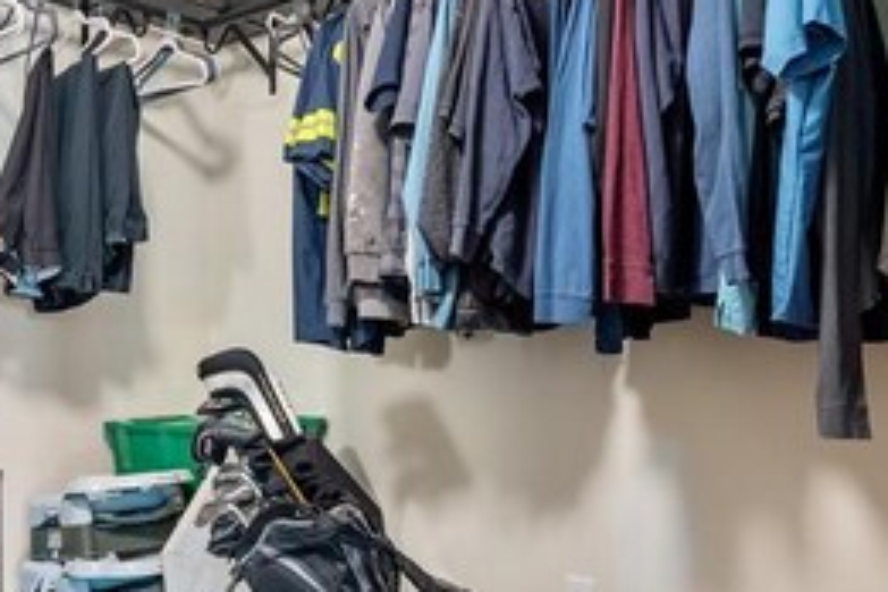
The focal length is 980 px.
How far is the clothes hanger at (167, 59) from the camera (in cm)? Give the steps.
Edge pixels: (133, 75), (215, 51)
Actual size ≈ 24.6 cm
Size in pixels = √((215 - 133)² + (75 - 51)²) = 85 px
Depth = focal length · actual size / size in pixels = 980 · 24.6 / 85 = 283.6 cm
